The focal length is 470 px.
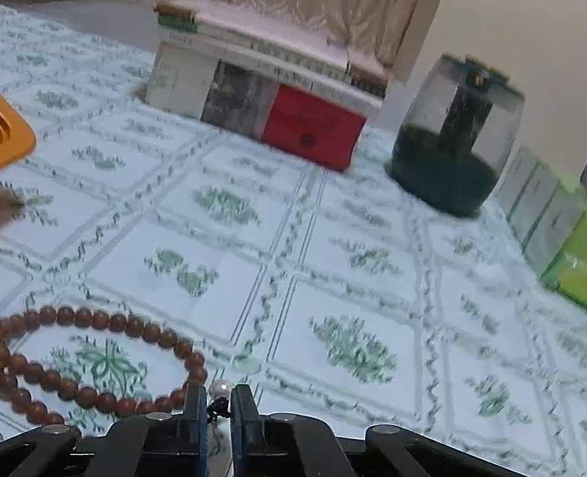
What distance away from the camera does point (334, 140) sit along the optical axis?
0.468m

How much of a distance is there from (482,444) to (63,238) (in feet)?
0.816

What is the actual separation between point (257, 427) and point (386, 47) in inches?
78.21

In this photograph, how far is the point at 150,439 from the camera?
0.082 m

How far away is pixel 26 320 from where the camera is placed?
0.172 meters

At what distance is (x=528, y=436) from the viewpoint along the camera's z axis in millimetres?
233

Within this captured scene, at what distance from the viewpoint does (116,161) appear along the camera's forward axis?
1.060 feet

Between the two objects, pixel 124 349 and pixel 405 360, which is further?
pixel 405 360

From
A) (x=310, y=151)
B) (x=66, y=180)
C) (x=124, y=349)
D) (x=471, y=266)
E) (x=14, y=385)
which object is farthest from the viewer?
(x=310, y=151)

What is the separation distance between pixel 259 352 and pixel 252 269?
6.5 cm

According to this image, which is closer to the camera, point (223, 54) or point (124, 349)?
point (124, 349)

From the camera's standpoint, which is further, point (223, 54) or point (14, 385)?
point (223, 54)

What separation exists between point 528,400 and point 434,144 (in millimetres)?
303

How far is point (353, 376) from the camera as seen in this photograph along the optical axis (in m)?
0.229

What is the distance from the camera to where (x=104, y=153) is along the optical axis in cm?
32.5

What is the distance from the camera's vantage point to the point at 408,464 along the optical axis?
0.073 metres

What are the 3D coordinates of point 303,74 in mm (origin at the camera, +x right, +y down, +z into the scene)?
(13, -154, 428)

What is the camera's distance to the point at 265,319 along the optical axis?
0.239 meters

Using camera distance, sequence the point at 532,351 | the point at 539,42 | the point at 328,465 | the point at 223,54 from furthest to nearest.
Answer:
the point at 539,42, the point at 223,54, the point at 532,351, the point at 328,465

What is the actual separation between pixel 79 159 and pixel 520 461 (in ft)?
1.115

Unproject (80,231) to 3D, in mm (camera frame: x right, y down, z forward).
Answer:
(-116, -5, 241)

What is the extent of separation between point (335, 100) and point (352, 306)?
9.20 inches

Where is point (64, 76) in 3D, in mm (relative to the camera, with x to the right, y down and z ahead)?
(-240, -182, 448)
